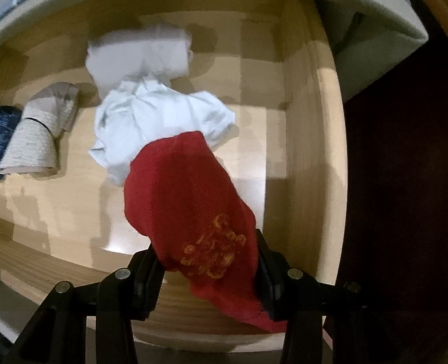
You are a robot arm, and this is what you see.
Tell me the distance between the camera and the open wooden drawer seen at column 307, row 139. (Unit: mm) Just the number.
135
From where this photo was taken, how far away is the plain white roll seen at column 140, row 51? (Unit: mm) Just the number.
131
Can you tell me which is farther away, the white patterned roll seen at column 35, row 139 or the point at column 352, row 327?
white patterned roll seen at column 35, row 139
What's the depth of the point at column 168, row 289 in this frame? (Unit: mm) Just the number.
155
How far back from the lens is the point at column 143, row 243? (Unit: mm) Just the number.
170
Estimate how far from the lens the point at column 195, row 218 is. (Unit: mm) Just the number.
84
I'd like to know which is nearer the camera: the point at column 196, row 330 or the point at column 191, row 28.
point at column 196, row 330
